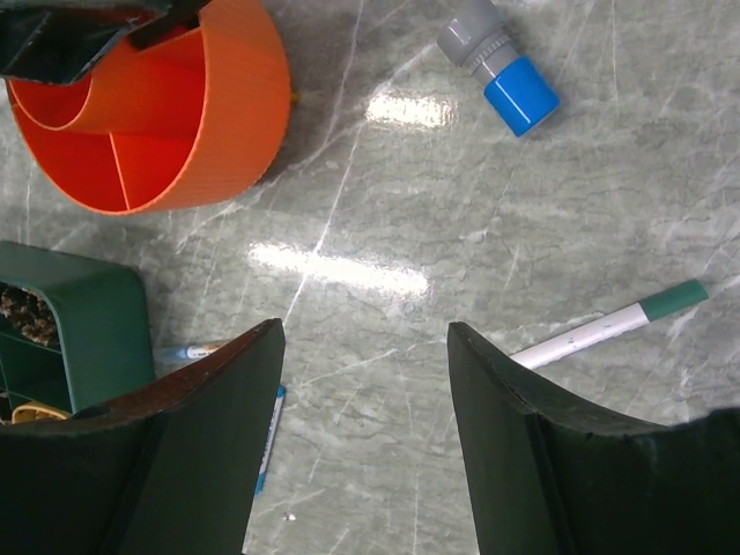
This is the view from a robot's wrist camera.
Query: In a top-bottom mirrored copy of this photo, which side shows the orange pot @ (176, 124), right or left?
Result: left
Query: To shove the orange pot @ (176, 124) toward the middle of the image, which side of it do you press on, right or left?
Result: left
